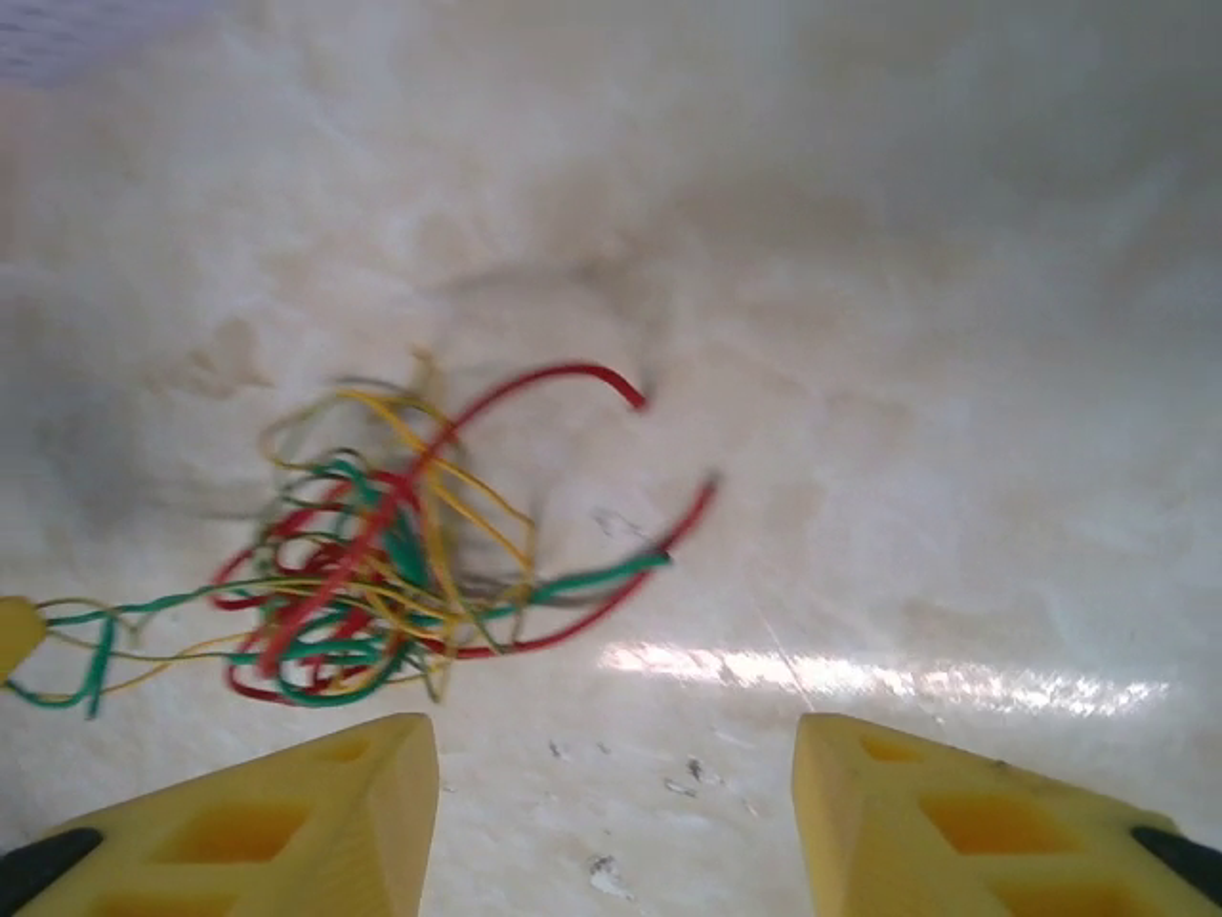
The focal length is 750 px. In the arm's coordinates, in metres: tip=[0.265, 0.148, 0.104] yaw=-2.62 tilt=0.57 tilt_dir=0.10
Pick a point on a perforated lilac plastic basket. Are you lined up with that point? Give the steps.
Perforated lilac plastic basket: at (52, 39)
Where the gripper would land: (822, 539)
Offset right in the image ≈ -0.239 m
Offset up in the image ≈ 0.133 m
Image right, in the arm's axes = (cos(yaw), sin(yaw)) = (cos(-2.62), sin(-2.62)) = (-0.867, -0.498)
Image up, in the arm's axes = (-sin(yaw), cos(yaw)) = (0.498, -0.867)
Move = offset right × image right + offset up × image up = -0.239 × (-0.867, -0.498) + 0.133 × (0.498, -0.867) = (0.273, 0.004) m
Goal = tip + move = (0.265, 0.148) + (0.273, 0.004) = (0.538, 0.152) m
Length of the move = √(0.273² + 0.004²) = 0.273 m
Lined up (within 0.02 m)? 0.273 ≥ 0.02, so no
